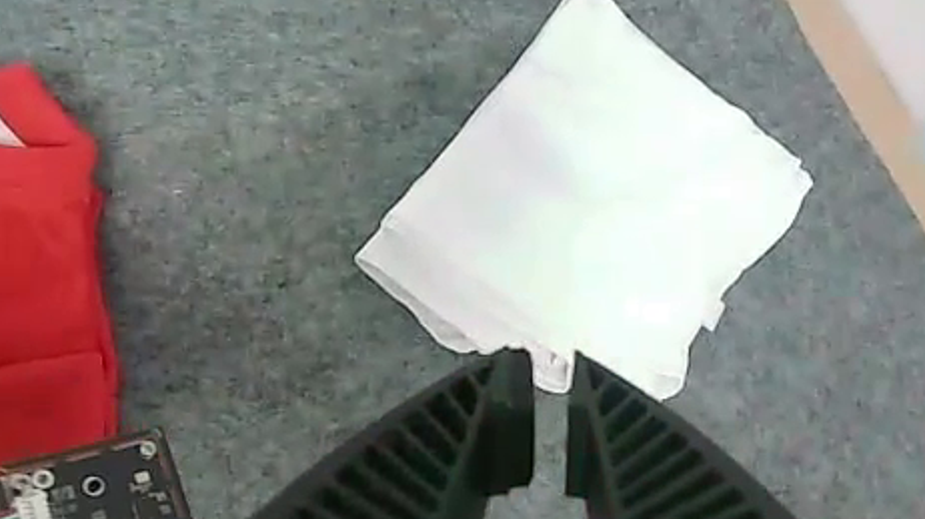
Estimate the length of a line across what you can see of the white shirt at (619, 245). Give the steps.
True size ≈ 14.1 cm
Edges: (466, 123), (716, 323)
Apparent size = √((716 − 466)² + (323 − 123)²) = 320 px
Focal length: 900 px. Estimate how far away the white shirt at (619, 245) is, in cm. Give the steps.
Depth = focal length × true size ÷ apparent size = 900 × 14.1 ÷ 320 = 39.7 cm
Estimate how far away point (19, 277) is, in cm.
29.5
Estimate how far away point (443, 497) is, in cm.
10.1
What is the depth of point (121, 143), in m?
0.344
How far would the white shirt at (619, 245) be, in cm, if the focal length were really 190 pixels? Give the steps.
Depth = focal length × true size ÷ apparent size = 190 × 14.1 ÷ 320 = 8.4 cm
